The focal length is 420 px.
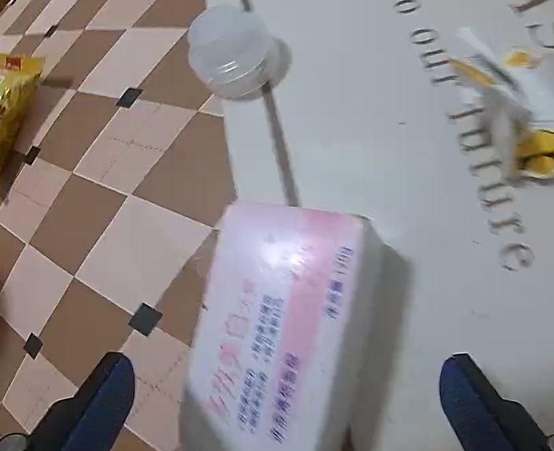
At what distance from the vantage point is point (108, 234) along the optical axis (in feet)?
0.63

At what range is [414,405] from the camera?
12.7cm

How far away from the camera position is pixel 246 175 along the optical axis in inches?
6.79

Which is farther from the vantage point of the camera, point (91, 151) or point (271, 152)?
point (91, 151)

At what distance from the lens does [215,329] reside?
0.12 m

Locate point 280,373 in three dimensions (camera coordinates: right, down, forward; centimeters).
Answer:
(0.1, 4.1, 11.1)

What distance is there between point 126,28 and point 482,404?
0.877 ft

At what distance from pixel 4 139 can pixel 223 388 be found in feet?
0.73

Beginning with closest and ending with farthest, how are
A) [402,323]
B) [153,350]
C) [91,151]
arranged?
[402,323] < [153,350] < [91,151]

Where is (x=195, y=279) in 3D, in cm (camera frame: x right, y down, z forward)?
(-3.4, 2.2, 16.8)

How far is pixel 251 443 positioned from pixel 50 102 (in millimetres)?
245

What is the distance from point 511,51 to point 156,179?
0.17m

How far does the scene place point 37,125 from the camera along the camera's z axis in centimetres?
23.9

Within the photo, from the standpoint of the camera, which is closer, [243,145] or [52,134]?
[243,145]

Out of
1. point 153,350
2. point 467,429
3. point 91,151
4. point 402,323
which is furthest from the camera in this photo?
point 91,151

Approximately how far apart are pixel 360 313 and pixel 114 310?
0.12 metres

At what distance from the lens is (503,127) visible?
0.14 metres

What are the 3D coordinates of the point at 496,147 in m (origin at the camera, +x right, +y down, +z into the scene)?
(0.082, -0.030, 0.139)

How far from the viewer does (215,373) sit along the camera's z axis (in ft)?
0.39

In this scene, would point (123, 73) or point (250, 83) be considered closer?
point (250, 83)

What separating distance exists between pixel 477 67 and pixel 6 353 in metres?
0.29

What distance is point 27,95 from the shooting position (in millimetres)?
226

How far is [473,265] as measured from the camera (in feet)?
0.43
